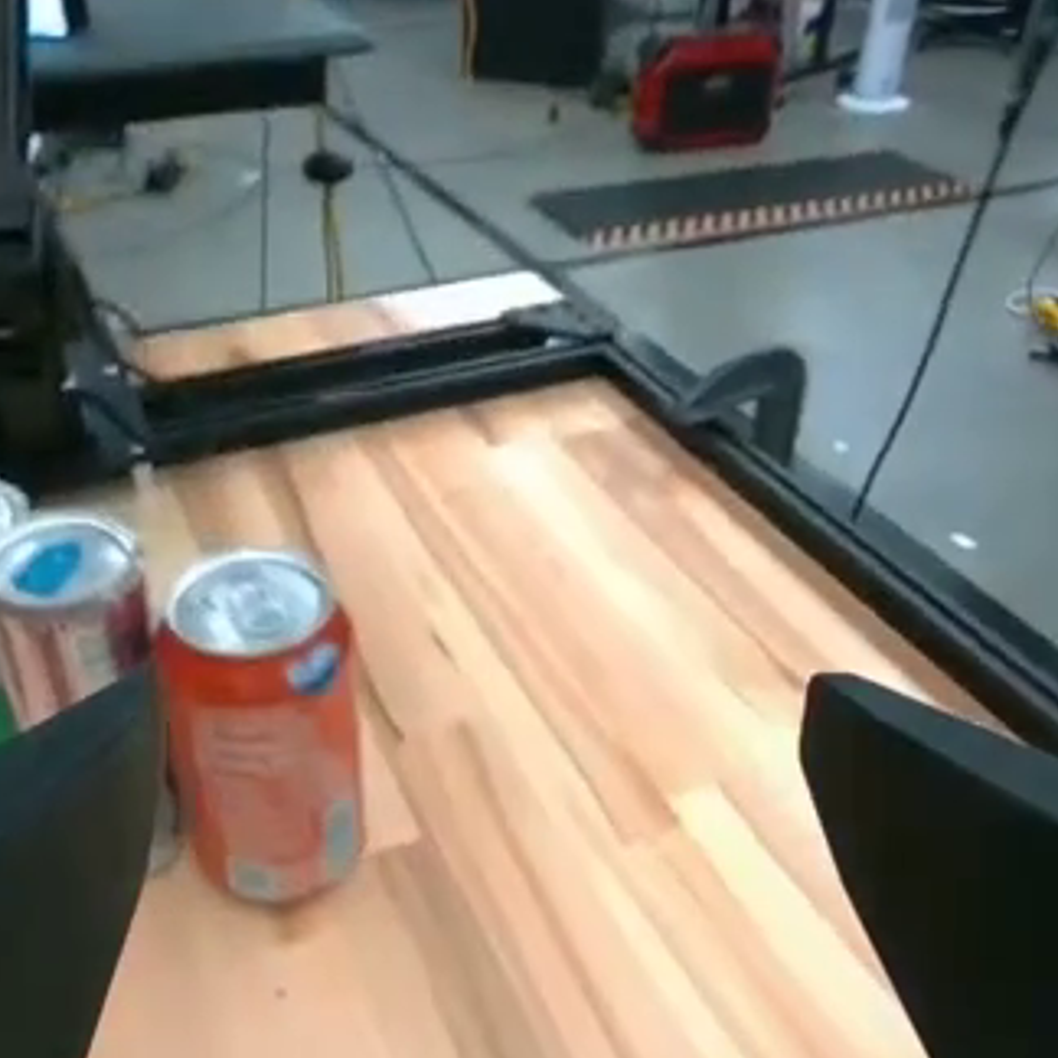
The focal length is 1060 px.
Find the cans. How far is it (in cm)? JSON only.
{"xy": [259, 723], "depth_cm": 32.4}
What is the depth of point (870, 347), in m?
2.54
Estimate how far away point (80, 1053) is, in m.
0.09
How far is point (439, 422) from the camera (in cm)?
66.8
